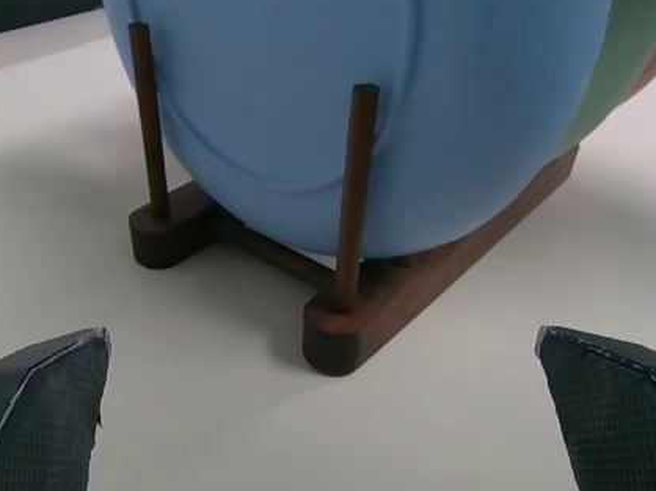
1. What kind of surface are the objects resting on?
They are resting on a plain, pale surface.
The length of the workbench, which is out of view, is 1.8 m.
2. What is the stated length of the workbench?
1.8 m
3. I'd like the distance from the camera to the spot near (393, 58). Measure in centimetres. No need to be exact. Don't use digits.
Seventeen centimetres.
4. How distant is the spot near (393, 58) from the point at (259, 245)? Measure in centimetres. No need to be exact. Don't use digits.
Eleven centimetres.
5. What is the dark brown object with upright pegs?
It is a wooden rack or stand.
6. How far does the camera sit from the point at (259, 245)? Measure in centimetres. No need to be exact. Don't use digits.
Twenty-six centimetres.
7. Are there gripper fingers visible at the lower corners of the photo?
Yes, a dark gripper finger is visible at each lower corner.
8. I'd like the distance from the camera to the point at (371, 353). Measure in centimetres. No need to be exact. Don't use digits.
Twenty-two centimetres.
